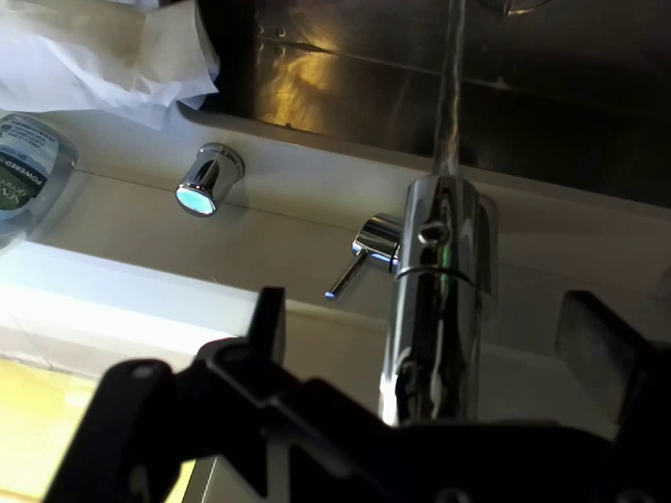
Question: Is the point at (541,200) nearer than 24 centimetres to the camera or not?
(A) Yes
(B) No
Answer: (B)

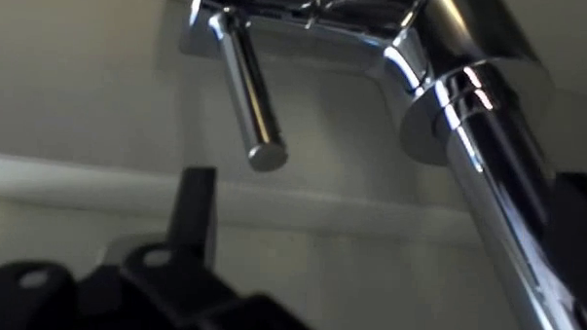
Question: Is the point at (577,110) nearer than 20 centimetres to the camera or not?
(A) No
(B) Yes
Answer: (A)

